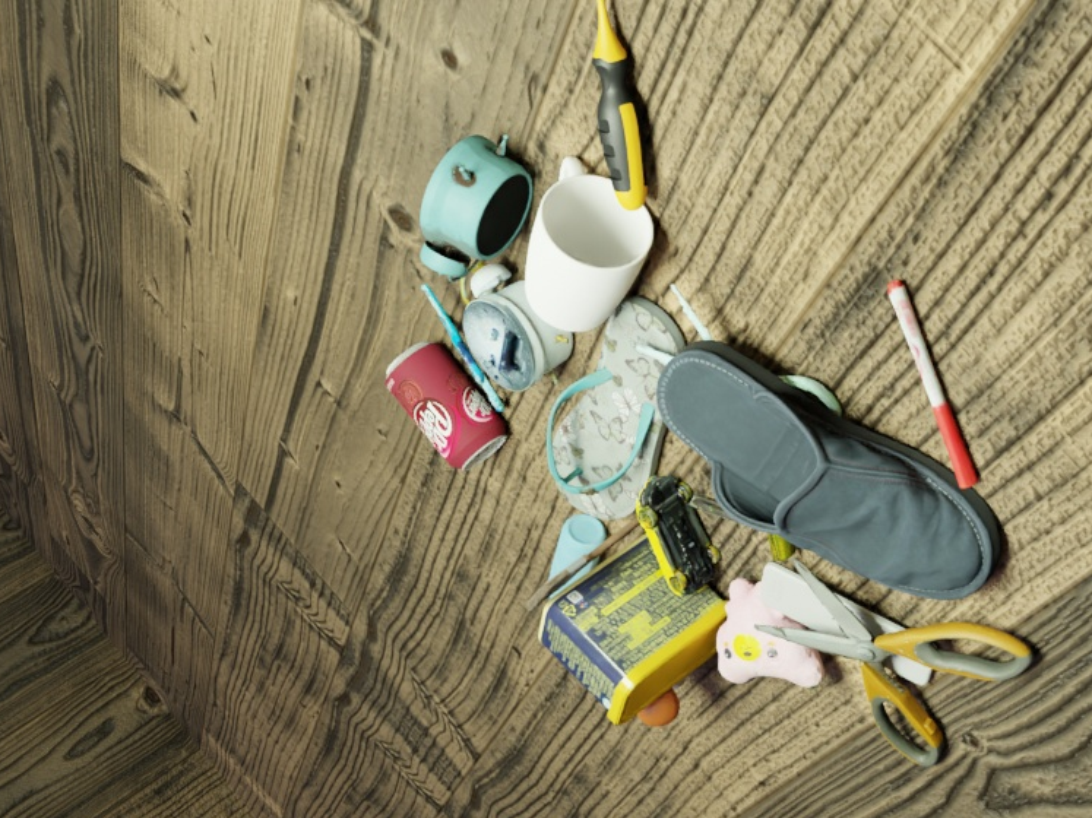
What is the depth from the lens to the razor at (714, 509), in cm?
104.7
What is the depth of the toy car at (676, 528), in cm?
109.6
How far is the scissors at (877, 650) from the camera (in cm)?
98.9
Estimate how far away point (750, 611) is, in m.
1.056
